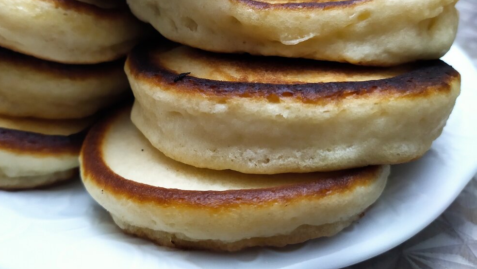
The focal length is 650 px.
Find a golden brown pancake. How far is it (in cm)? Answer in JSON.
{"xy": [307, 12], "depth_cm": 18.6}
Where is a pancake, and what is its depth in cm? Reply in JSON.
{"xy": [286, 109], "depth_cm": 17.6}
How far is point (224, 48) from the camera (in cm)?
20.0
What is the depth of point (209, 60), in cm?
20.4
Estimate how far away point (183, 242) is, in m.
0.182
